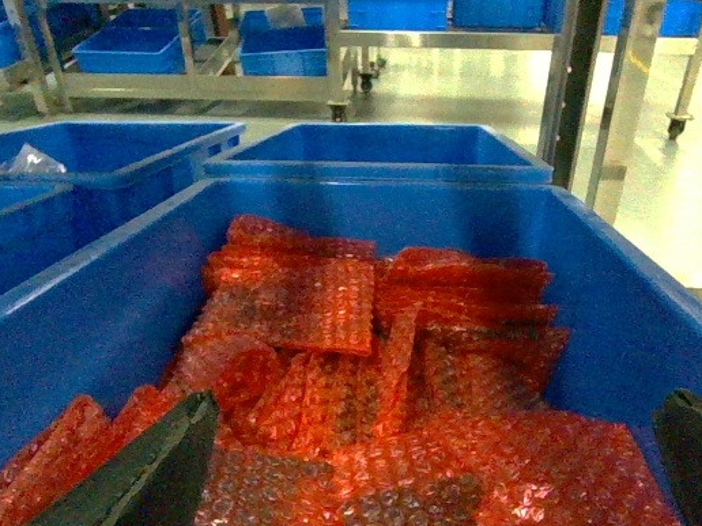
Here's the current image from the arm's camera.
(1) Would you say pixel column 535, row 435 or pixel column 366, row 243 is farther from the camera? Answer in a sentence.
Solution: Of pixel column 535, row 435 and pixel column 366, row 243, the camera is farther from pixel column 366, row 243.
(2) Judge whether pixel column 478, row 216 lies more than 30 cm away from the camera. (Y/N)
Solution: Y
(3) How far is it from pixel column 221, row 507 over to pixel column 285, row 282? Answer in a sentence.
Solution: The actual distance between pixel column 221, row 507 and pixel column 285, row 282 is close to 23.9 cm.
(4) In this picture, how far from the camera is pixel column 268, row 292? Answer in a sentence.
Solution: Relative to the camera, pixel column 268, row 292 sits at a depth of 44.1 cm.
